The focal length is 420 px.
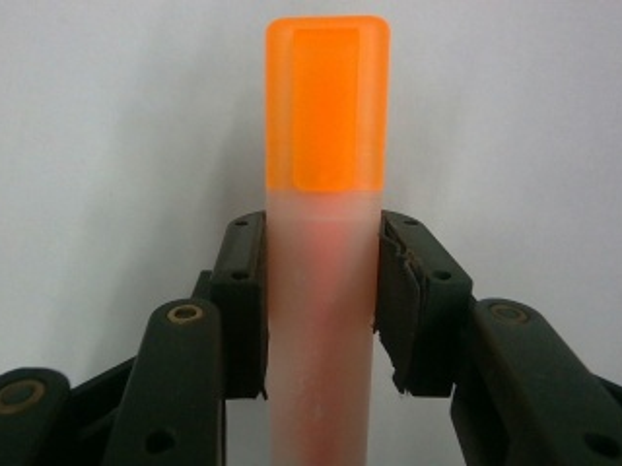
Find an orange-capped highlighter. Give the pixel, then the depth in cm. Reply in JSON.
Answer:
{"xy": [323, 224], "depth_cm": 8.0}

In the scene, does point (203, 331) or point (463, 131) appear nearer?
point (203, 331)

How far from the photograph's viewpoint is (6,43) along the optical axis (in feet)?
0.521

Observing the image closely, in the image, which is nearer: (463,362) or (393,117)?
(463,362)

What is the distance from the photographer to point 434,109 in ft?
0.491

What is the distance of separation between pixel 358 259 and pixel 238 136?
0.289 ft

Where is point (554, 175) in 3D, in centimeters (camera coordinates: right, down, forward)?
(8.2, -1.9, 14.7)

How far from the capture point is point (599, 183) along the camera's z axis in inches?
5.77

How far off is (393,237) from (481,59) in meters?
0.094

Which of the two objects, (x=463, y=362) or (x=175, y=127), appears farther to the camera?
(x=175, y=127)

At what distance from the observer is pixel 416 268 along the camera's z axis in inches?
3.04

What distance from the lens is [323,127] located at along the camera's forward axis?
0.247 ft

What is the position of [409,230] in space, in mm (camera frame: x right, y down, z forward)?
(21, -1, 92)

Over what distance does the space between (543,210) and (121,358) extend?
0.523 ft

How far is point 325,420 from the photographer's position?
0.091m

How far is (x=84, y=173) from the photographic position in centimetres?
15.6

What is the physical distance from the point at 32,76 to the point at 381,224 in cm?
15.2

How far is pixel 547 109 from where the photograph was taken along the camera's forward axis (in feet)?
0.485
